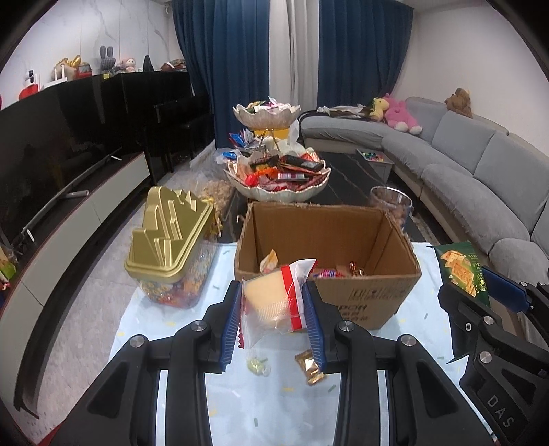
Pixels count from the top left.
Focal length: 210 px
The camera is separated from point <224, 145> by 246.5 centimeters.
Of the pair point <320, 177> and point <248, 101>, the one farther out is point <248, 101>.
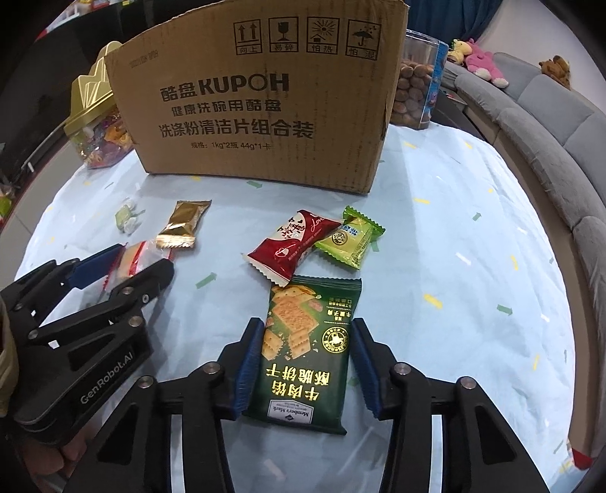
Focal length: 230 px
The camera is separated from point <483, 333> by 11.7 centimeters.
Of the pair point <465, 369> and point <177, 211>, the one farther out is point <177, 211>.
